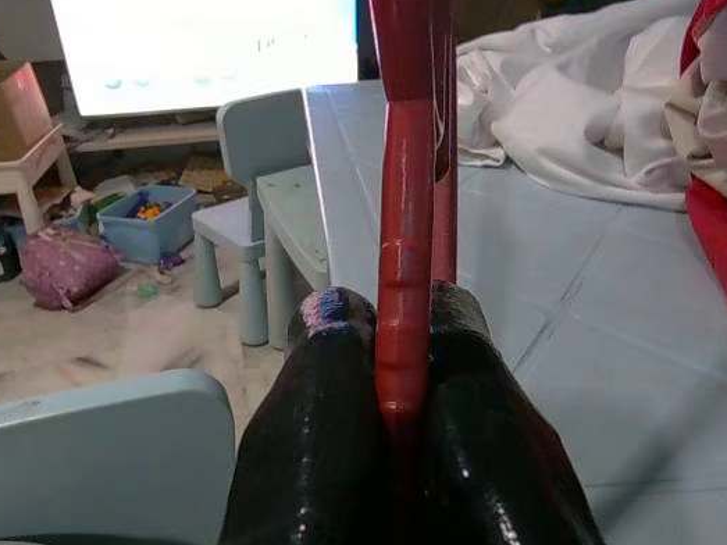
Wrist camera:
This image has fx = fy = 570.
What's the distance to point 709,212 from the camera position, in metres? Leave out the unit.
0.337
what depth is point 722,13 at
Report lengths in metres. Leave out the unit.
0.312
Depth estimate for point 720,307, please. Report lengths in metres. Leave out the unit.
0.273
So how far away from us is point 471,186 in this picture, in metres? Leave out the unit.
0.414
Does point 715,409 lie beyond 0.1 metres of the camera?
yes
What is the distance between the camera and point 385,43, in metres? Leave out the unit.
0.071
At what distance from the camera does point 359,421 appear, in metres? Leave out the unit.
0.060
